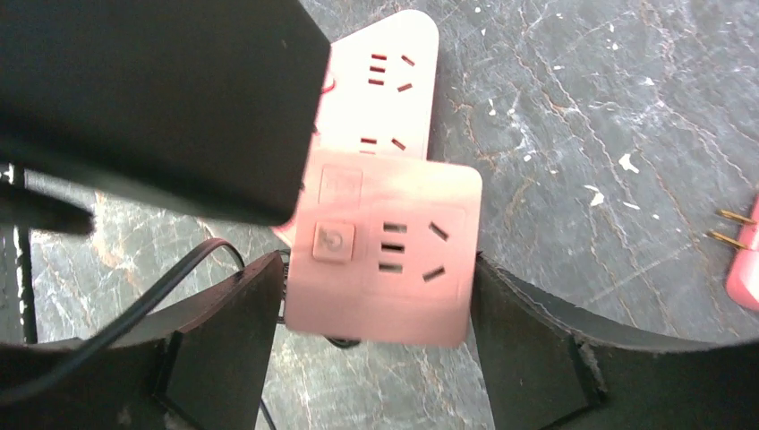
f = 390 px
- What's the horizontal offset of the small pink adapter at x=741, y=284 from the tool tip in this view, in mm?
- 175mm right
- What's the along-axis gap between the gripper tips and the small pink adapter at x=741, y=284, in mm?
- around 9mm
- Figure out the distance from the fingertips to the pink socket block at x=380, y=277. Answer in mm.
- around 29mm
